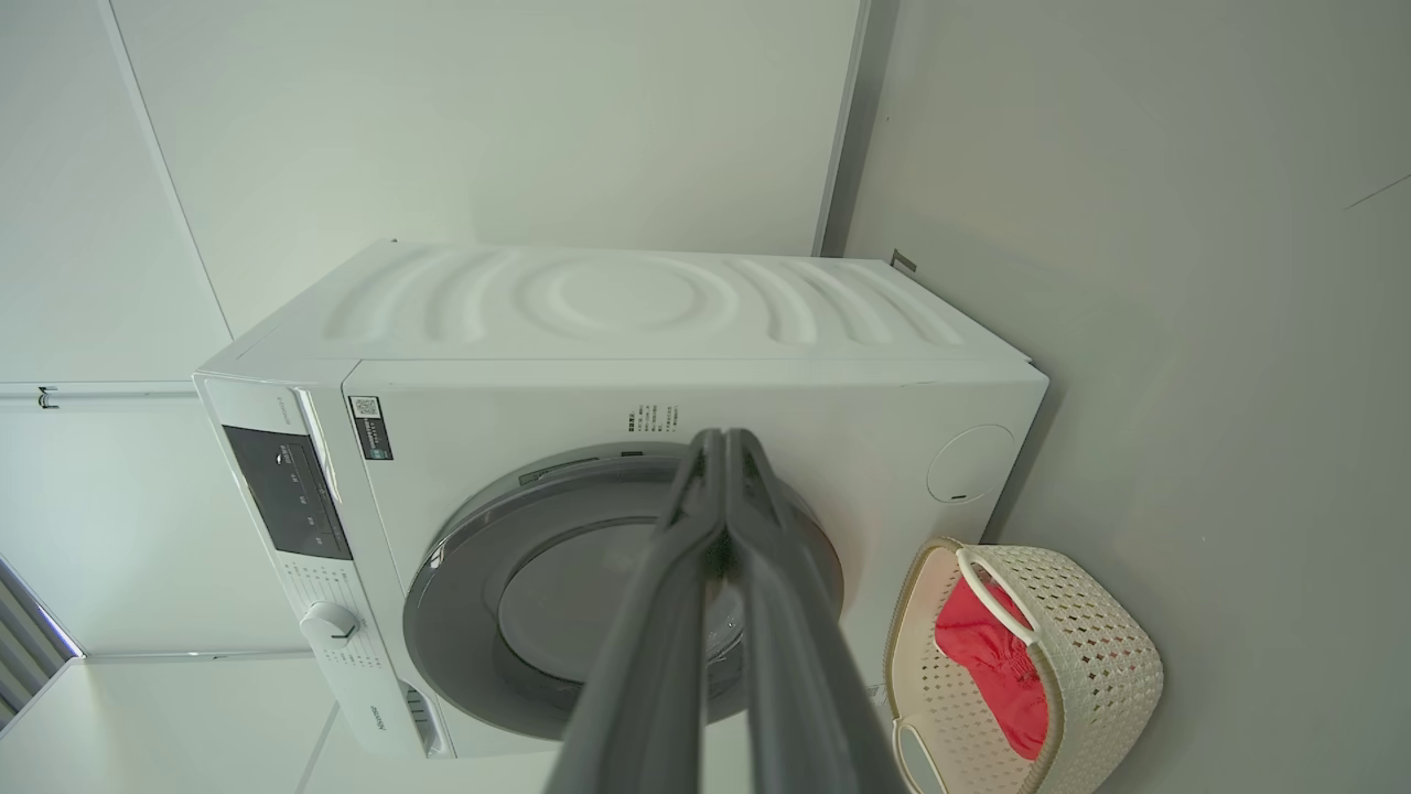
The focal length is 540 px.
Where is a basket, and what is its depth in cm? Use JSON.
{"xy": [1095, 657], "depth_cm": 39.6}
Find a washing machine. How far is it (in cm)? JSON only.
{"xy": [463, 406], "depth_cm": 46.2}
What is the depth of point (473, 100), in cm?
80.5
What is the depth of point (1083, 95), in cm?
51.8
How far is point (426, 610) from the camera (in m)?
0.527
